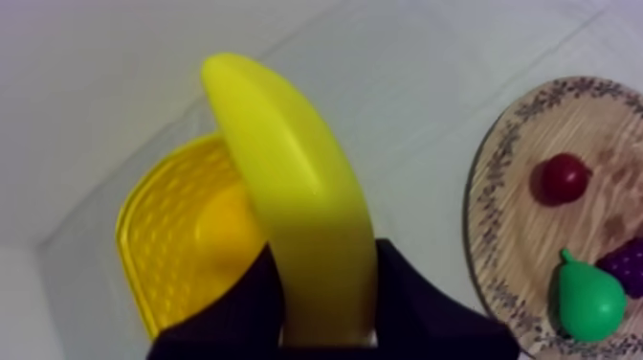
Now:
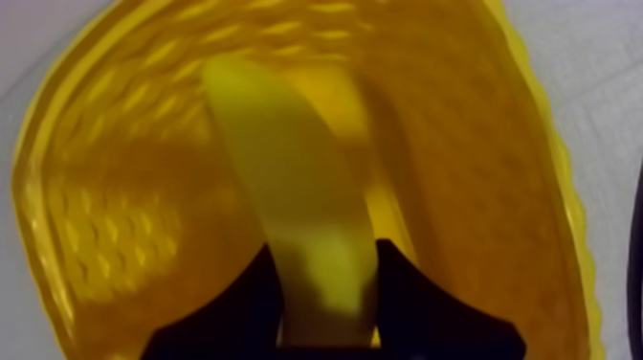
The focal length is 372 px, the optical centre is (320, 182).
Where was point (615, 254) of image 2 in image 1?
[453, 259]
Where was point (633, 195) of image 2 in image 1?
[462, 219]
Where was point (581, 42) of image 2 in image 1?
[413, 129]
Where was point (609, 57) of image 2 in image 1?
[437, 132]
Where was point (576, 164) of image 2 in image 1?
[411, 207]
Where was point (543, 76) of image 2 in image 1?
[385, 159]
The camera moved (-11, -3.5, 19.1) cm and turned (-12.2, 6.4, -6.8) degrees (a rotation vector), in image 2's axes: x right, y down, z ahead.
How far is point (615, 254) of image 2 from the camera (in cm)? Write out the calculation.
In image 1: (453, 259)
Lens distortion: too large to triangulate
Depth ~ 18.6 cm
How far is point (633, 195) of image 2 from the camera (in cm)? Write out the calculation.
In image 1: (462, 219)
Lens distortion: too large to triangulate
Depth ~ 18.5 cm
